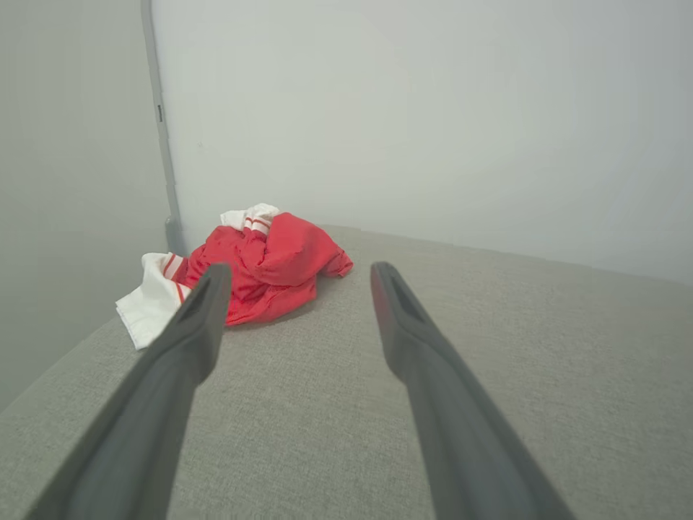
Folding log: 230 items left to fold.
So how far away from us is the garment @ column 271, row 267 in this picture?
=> 32.4 cm or so.
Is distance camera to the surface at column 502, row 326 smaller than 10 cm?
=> no
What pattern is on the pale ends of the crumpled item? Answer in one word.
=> Stripes
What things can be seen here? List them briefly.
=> Red and white cloth, grey surface, pale walls, gripper fingers
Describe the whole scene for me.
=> A crumpled piece of red and white fabric lies in the corner of a grey surface, against pale walls. Two dark grey gripper fingers reach in from the bottom of the view. The rest of the surface is empty.
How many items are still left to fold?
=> There are 230 items left to fold.
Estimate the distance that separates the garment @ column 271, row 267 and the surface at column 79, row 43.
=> That's roughly 64.5 cm.
